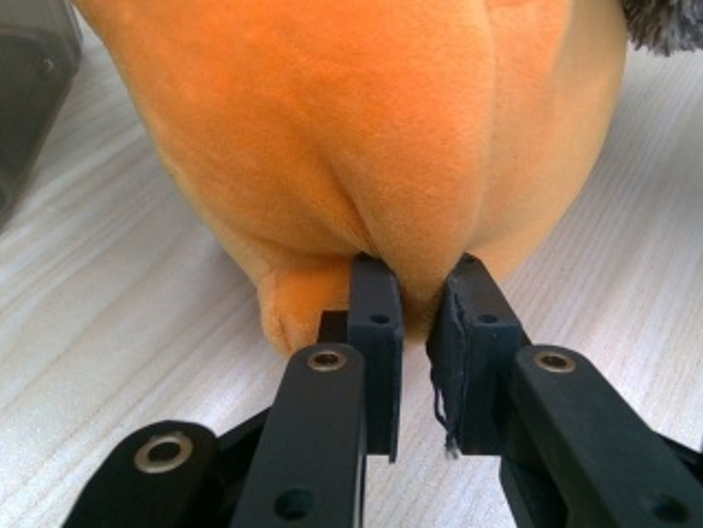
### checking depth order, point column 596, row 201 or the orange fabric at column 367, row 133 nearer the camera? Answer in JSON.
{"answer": "orange fabric at column 367, row 133"}

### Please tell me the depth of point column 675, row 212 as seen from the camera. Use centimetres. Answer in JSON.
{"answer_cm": 18.3}

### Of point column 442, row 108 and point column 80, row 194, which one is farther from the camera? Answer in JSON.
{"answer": "point column 80, row 194"}

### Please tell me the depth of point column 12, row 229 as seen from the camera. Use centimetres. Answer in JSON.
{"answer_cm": 15.8}

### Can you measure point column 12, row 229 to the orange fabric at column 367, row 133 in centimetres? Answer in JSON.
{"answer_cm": 13.7}

